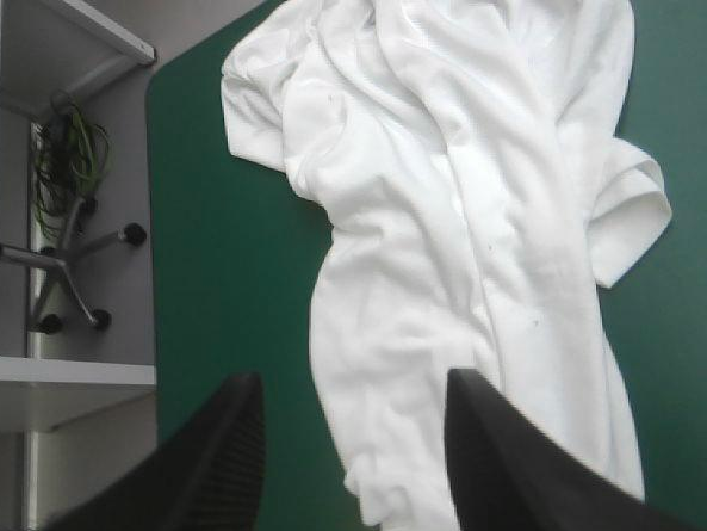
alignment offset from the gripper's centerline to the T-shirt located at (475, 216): Right: 0.084 meters, then down: 0.041 meters.
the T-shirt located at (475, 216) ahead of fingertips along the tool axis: 0.274 meters.
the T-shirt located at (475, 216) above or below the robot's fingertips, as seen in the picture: Above.
